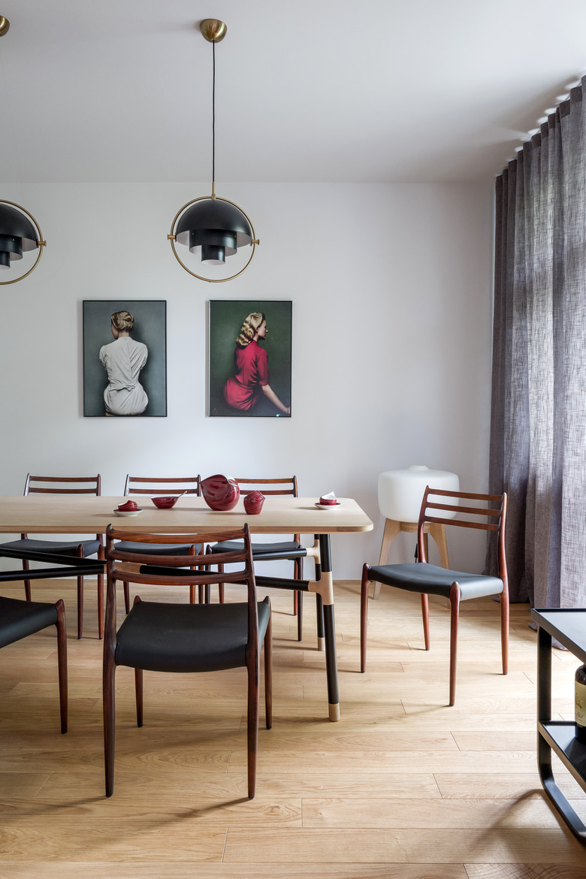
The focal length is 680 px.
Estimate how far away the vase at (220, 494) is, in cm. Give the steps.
Endpoints: (201, 492), (239, 492)
Real size ≈ 16.1 cm
Size in pixels = 239 - 201 = 38 px
Depth = focal length × real size / size in pixels = 680 × 16.1 / 38 = 288.1 cm
